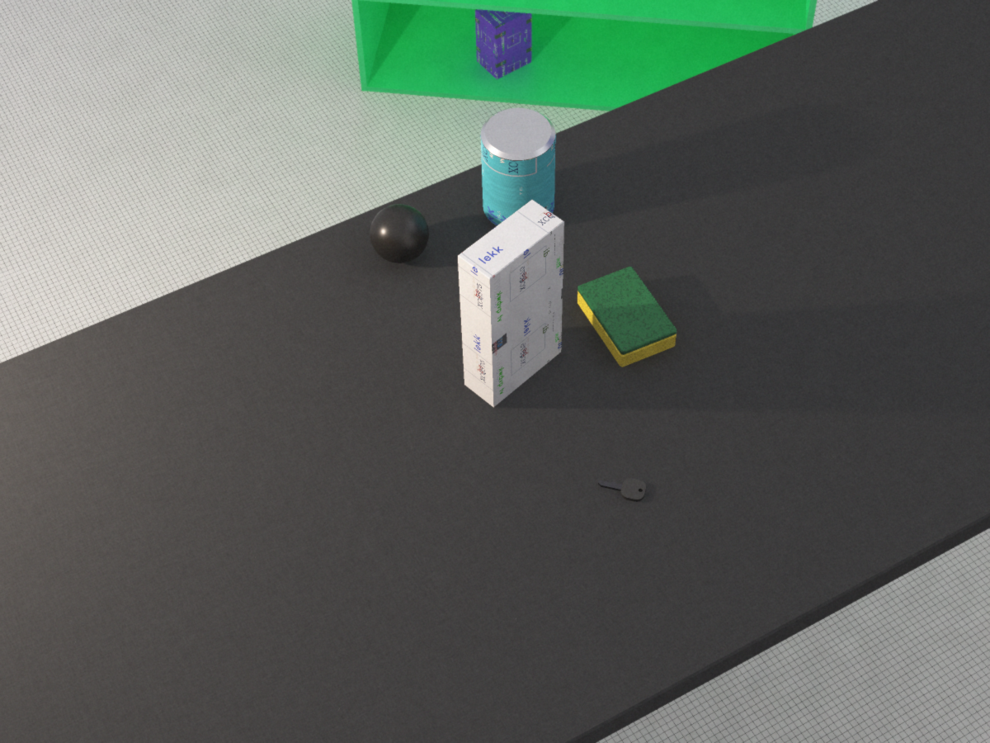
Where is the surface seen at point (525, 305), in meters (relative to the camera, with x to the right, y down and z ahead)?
(0.027, -0.059, 1.458)

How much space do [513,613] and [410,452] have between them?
7.65 inches

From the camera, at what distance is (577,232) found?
65.52 inches

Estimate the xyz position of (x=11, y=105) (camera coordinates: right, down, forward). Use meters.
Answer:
(-0.857, -0.471, 2.867)

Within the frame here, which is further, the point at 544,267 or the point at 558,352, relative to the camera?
the point at 558,352

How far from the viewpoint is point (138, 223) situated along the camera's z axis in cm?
268.5

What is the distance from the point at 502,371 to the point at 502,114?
0.922 ft

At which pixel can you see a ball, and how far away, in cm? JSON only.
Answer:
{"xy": [399, 234], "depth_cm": 159.8}

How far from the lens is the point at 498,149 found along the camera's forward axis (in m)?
1.58

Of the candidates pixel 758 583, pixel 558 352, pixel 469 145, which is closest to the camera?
pixel 758 583

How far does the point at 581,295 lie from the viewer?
158.8 centimetres

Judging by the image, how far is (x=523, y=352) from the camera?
59.42 inches

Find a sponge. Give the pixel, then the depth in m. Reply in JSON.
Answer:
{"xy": [626, 316], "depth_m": 1.561}

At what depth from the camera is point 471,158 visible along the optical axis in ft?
9.07

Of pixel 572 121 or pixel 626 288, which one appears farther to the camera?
pixel 572 121

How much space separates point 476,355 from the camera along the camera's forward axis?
1489 mm

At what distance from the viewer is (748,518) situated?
1447mm

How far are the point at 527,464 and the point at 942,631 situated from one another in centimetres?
94.9

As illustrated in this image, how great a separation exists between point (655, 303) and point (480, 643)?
15.47 inches
